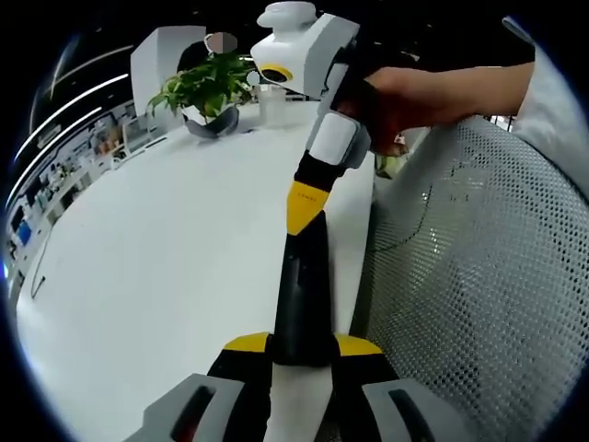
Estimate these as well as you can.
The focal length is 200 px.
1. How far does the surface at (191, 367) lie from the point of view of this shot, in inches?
4.0 inches, roughly.
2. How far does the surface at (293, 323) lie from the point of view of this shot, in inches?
4.7 inches, roughly.
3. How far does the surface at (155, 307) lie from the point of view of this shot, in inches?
5.3 inches, roughly.
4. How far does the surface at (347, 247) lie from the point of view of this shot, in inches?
7.3 inches, roughly.
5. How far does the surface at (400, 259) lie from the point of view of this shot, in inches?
6.2 inches, roughly.
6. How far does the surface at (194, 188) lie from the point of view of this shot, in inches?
11.0 inches, roughly.
